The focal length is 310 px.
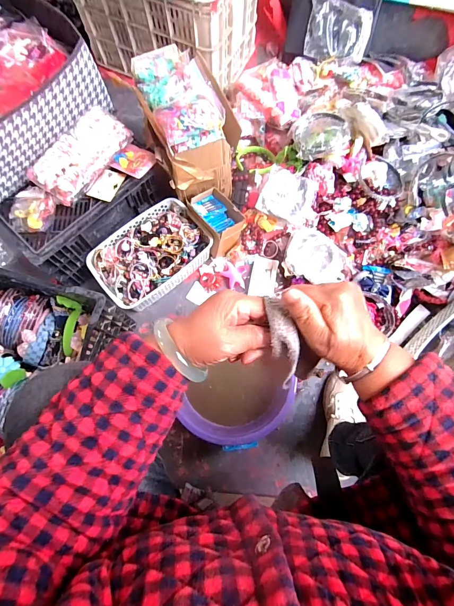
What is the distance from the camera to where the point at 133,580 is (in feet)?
0.685

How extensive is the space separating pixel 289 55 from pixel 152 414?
1265 millimetres

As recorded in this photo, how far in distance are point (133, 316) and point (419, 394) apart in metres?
0.698

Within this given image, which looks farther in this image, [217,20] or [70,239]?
[217,20]

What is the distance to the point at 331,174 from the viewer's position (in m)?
0.907

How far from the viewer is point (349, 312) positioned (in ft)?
0.890

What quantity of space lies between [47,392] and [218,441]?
43.4 centimetres

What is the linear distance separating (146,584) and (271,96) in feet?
3.642

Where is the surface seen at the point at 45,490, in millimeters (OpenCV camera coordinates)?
(-142, 147, 241)

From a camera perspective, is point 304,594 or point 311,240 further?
point 311,240

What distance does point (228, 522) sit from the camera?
0.263 meters

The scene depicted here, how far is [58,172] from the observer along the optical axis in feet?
2.181

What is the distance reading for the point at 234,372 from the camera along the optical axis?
1163 millimetres

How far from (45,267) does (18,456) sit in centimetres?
56.8

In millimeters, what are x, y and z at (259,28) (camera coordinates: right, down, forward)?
(116, -976, 1098)

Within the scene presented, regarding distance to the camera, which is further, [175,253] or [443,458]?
[175,253]

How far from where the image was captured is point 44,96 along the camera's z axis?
1.999 feet

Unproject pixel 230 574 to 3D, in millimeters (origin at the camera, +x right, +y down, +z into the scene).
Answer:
(2, 176, 200)

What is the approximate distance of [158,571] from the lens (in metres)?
0.210

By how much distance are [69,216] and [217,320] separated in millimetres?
619

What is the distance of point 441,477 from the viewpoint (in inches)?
10.04

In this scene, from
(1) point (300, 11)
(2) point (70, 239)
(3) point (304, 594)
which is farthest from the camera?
(1) point (300, 11)

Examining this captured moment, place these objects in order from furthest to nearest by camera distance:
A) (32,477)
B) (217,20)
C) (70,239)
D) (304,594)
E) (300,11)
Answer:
1. (300,11)
2. (217,20)
3. (70,239)
4. (32,477)
5. (304,594)
